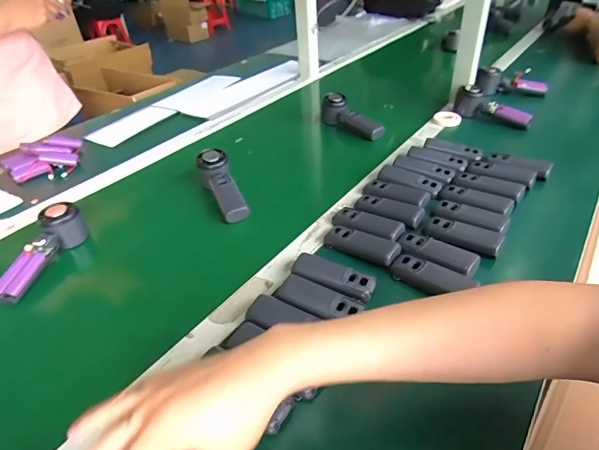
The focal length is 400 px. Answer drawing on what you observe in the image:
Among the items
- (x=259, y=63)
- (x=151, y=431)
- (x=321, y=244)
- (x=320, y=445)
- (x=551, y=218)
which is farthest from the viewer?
(x=259, y=63)

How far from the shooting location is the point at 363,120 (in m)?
0.842

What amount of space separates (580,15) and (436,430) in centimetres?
157.8

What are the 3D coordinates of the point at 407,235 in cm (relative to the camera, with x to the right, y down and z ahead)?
(14.9, 1.4, 55.0)

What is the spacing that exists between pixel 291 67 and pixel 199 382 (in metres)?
1.088

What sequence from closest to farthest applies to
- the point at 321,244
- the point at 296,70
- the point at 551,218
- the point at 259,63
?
1. the point at 321,244
2. the point at 551,218
3. the point at 296,70
4. the point at 259,63

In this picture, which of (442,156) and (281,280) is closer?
(281,280)

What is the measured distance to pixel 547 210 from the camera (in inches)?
34.38

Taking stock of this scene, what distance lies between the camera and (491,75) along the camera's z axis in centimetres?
93.7

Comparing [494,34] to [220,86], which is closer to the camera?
[220,86]

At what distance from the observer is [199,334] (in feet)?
1.509

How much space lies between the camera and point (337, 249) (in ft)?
1.814

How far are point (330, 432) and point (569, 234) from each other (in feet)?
2.595

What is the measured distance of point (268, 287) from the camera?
20.23 inches

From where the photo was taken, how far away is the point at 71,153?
2.752ft

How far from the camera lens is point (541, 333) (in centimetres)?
27.8

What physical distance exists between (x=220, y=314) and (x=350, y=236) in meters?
0.204

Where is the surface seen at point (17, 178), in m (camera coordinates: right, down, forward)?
(-0.540, -0.089, 0.761)

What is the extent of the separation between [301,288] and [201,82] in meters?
0.834

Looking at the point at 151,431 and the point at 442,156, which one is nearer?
the point at 151,431

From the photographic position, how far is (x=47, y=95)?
93.2 cm

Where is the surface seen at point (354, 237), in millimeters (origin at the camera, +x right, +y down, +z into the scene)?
(77, 18, 551)

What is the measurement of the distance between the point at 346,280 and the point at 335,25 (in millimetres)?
1379
